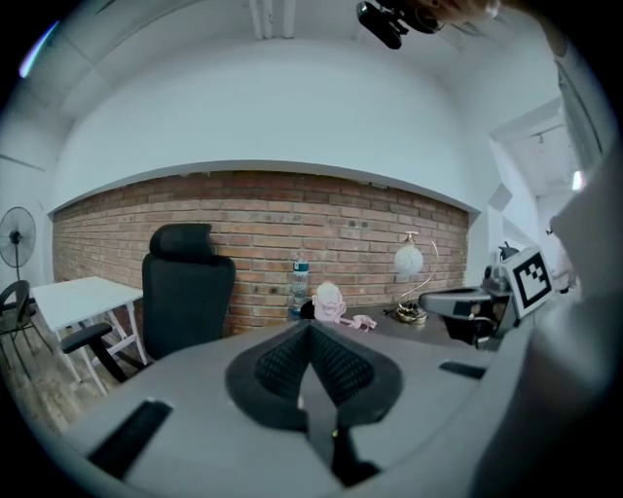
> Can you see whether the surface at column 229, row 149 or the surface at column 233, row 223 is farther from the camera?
surface at column 233, row 223
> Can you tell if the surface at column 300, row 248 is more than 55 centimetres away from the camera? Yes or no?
Yes
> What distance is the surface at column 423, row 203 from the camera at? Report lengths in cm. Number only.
79.6
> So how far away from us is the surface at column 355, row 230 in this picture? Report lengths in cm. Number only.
73.7
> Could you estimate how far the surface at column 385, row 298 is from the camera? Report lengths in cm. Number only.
76.9
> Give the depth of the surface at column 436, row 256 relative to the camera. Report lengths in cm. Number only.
81.8
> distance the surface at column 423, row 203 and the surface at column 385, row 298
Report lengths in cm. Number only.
65.8
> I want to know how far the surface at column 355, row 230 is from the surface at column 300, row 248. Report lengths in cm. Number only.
30.2
